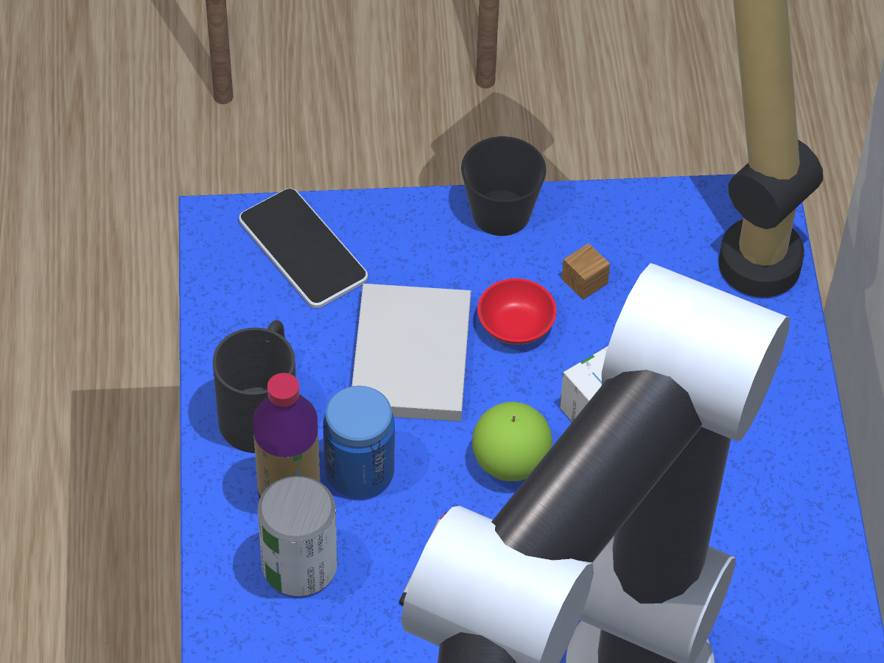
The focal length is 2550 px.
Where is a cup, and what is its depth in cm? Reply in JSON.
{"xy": [502, 183], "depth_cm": 278.0}
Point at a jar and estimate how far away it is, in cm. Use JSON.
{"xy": [359, 442], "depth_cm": 247.1}
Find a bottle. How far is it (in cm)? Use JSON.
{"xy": [285, 434], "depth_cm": 242.6}
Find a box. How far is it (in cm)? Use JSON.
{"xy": [414, 348], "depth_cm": 263.9}
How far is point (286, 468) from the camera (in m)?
2.46
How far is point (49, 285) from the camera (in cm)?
346.6
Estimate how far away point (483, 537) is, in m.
1.97
